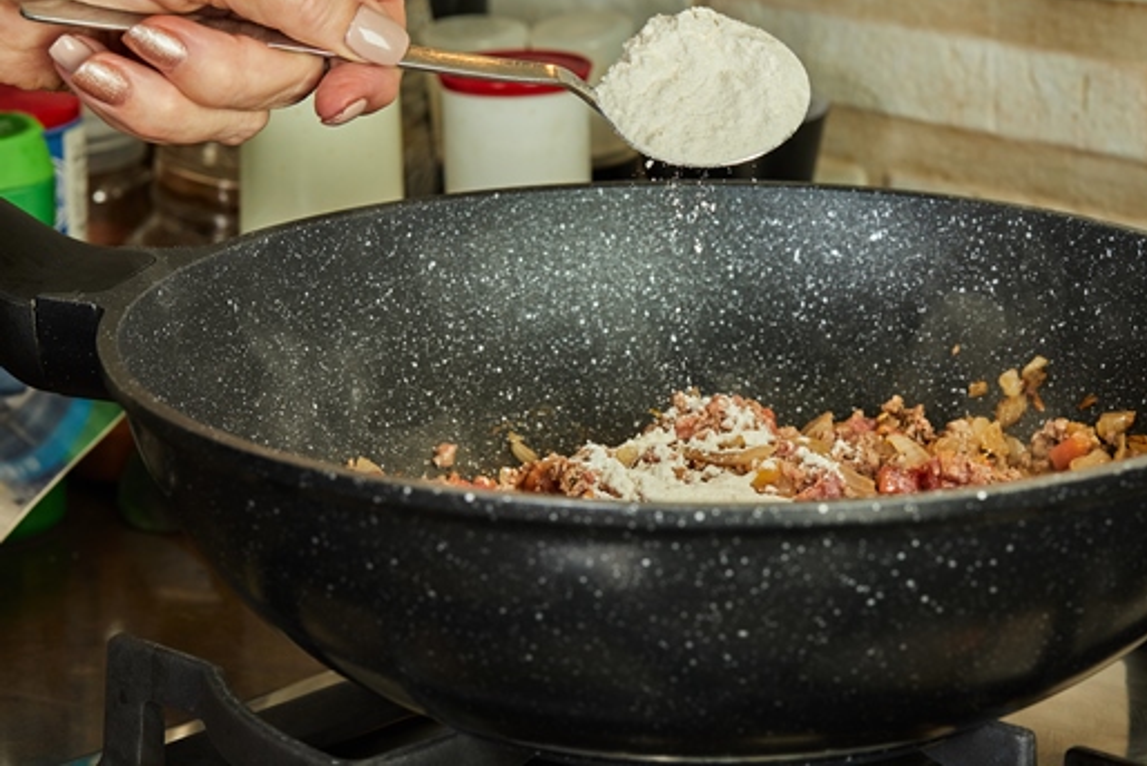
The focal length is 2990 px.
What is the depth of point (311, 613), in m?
0.567
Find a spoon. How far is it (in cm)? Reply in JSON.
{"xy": [529, 72], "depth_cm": 68.0}
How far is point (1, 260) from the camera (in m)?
0.634
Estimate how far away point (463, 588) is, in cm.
54.4
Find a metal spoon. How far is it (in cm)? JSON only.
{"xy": [422, 65], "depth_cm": 66.5}
